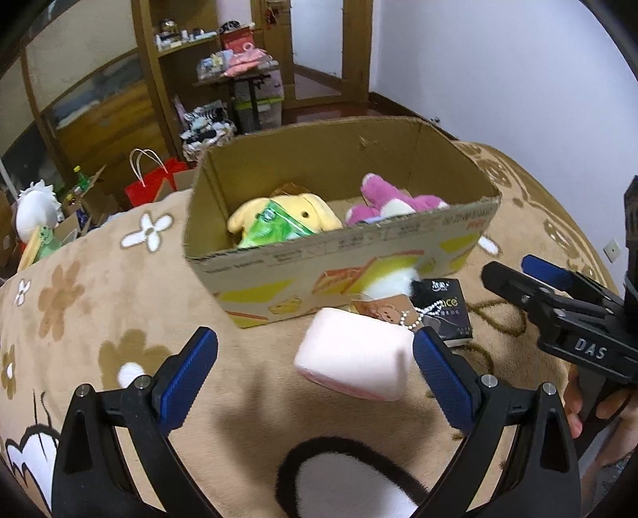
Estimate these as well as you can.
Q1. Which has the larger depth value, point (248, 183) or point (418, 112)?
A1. point (418, 112)

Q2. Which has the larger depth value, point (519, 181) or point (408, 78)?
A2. point (408, 78)

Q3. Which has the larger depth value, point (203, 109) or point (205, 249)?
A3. point (203, 109)

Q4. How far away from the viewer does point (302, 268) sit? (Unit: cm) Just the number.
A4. 15.6

